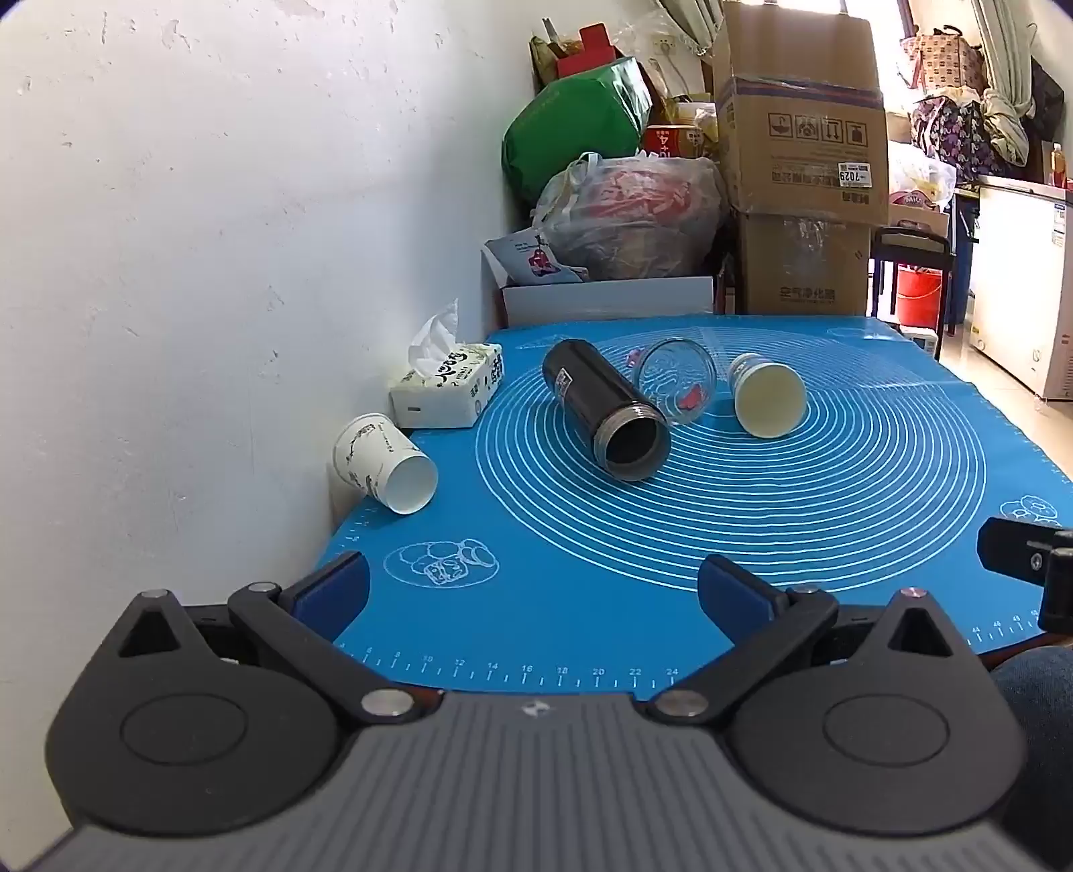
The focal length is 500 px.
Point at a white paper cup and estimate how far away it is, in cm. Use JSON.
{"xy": [381, 463], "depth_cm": 35.9}
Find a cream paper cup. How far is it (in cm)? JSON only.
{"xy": [765, 394], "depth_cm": 39.5}
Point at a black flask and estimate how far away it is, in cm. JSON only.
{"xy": [607, 420], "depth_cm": 36.0}
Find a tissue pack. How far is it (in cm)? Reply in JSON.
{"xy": [450, 392], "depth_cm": 48.2}
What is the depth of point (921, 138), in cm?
150.3
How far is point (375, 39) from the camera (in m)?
0.407
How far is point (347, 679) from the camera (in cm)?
6.5
